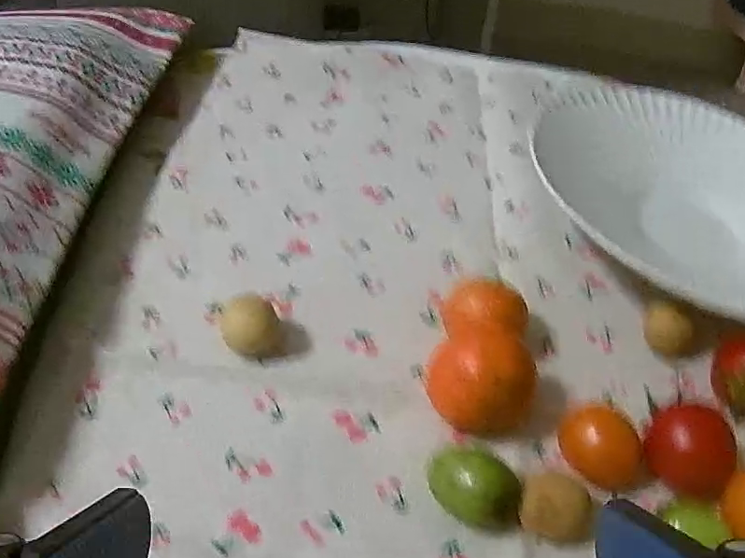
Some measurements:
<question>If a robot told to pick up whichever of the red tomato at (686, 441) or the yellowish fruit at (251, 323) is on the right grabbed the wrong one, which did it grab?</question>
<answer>the yellowish fruit</answer>
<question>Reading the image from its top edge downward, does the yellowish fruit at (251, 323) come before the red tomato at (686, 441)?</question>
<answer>yes</answer>
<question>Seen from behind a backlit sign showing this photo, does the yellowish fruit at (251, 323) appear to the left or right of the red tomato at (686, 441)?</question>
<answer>right</answer>
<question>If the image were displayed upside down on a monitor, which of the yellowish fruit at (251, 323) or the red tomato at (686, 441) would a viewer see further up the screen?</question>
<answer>the red tomato</answer>
